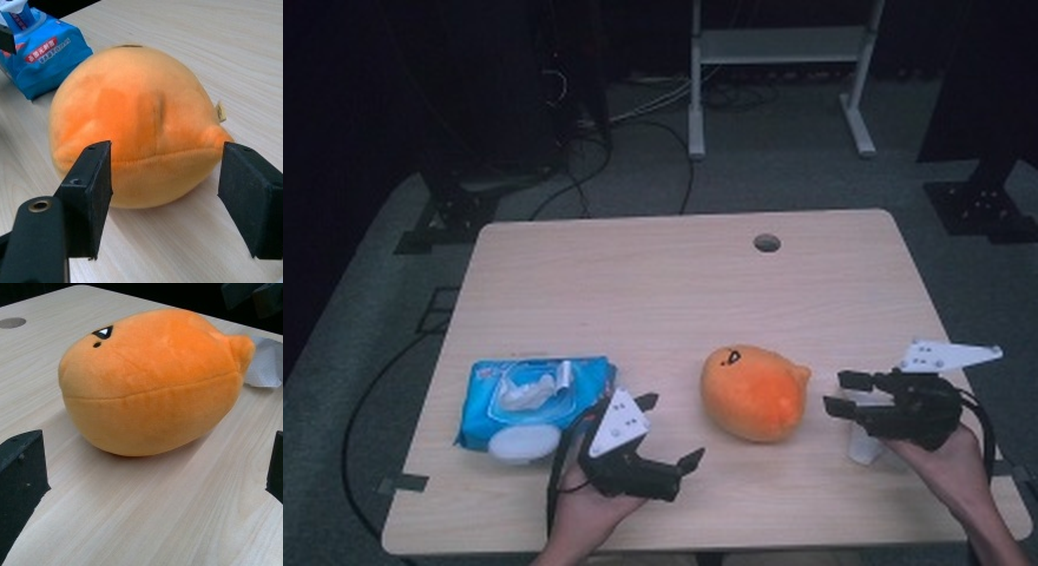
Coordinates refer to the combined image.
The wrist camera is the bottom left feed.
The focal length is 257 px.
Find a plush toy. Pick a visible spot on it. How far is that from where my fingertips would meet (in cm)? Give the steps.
Where the fingertips would meet: at (156, 441), depth ≈ 11.4 cm
Plush toy: at (150, 389), depth ≈ 16.7 cm
Forward = object depth - fingertip depth = 16.7 - 11.4 = 5.3 cm
Right of the fingertips ≈ 0.1 cm
Down from the fingertips ≈ -3.0 cm
Total distance = √(forward² + right² + down²) = √(5.3² + 0.1² + (-3.0)²) = 6.1 cm
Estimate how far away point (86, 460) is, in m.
0.226
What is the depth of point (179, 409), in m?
0.176
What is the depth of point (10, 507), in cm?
6.9
